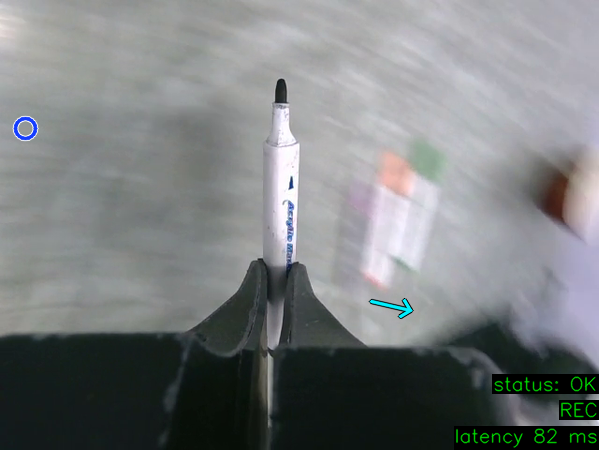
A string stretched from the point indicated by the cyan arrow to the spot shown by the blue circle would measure 39 cm.
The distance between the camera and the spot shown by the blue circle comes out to 17 cm.
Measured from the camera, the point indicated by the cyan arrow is 42 cm away.
